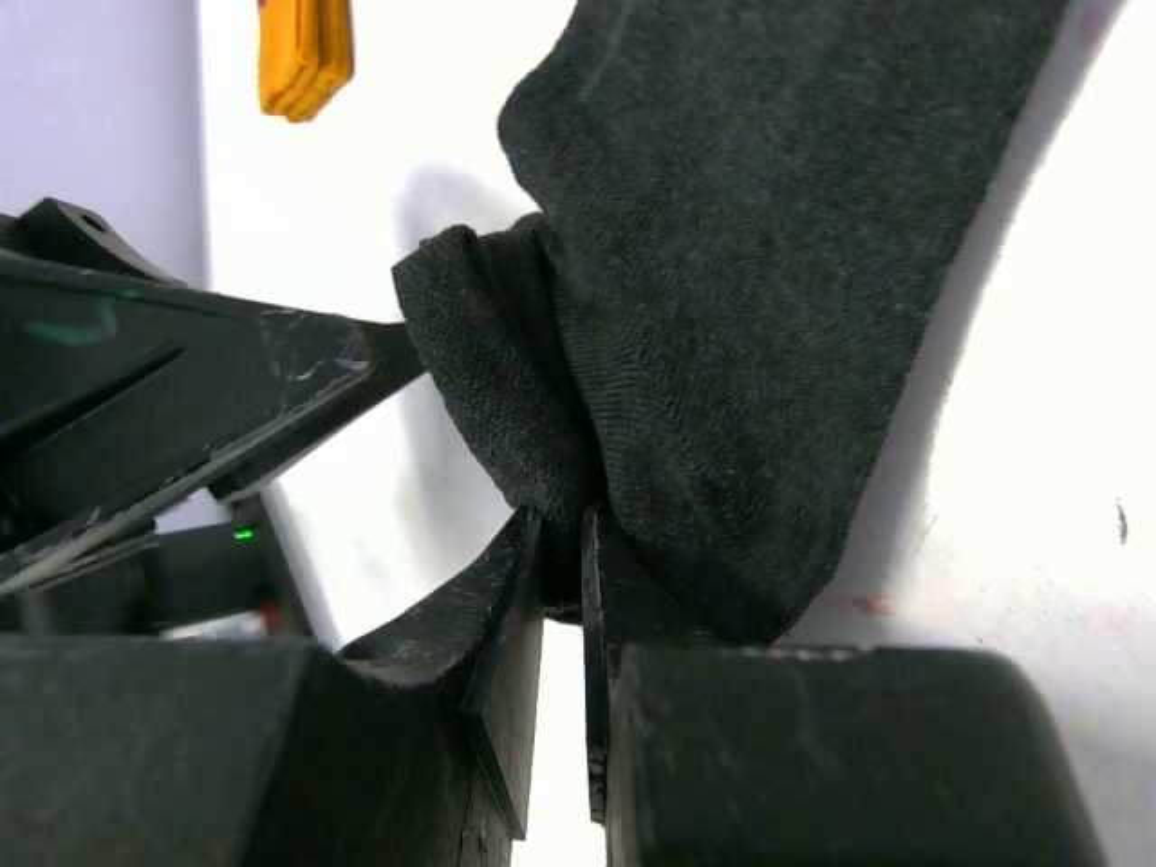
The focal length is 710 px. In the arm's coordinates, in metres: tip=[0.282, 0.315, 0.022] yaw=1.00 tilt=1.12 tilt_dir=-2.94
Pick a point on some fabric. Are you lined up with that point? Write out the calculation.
Fabric: at (683, 344)
Where the gripper would land, going straight down: (608, 509)
Error right in the picture ≈ 0.031 m
Error up in the picture ≈ 0.037 m
Picture right, in the arm's axes = (cos(yaw), sin(yaw)) = (cos(1.00), sin(1.00)) = (0.540, 0.841)
Picture up, in the arm's axes = (-sin(yaw), cos(yaw)) = (-0.841, 0.540)
Move = error right × picture right + error up × picture up = 0.031 × (0.540, 0.841) + 0.037 × (-0.841, 0.540) = (-0.014, 0.046) m
Goal = tip + move = (0.282, 0.315) + (-0.014, 0.046) = (0.268, 0.361) m
Length of the move = √((-0.014)² + 0.046²) = 0.048 m
Lined up (within 0.02 m)? 0.048 ≥ 0.02, so no
